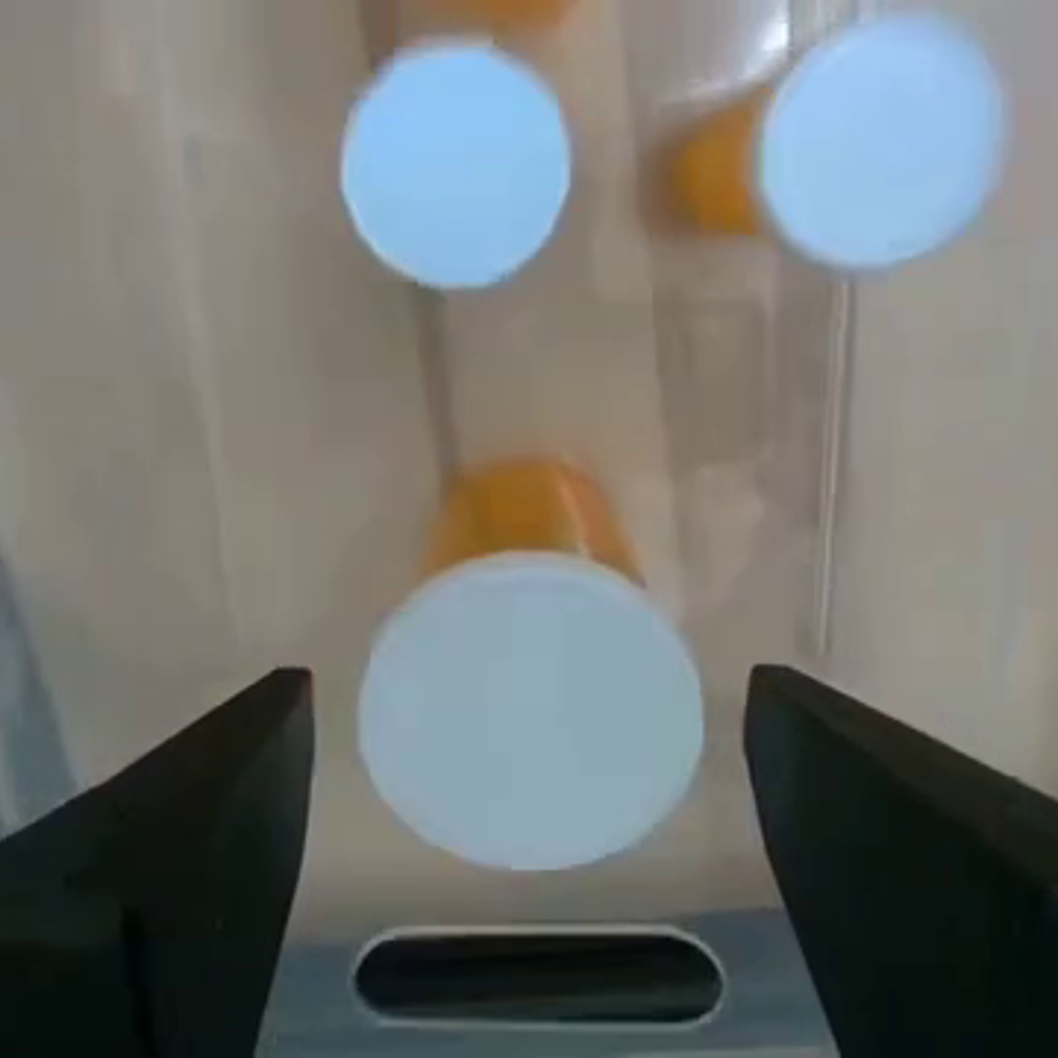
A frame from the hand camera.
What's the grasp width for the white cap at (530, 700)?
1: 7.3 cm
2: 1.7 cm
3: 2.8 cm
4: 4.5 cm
4
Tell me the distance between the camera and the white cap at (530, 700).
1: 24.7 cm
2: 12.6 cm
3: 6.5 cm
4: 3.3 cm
2
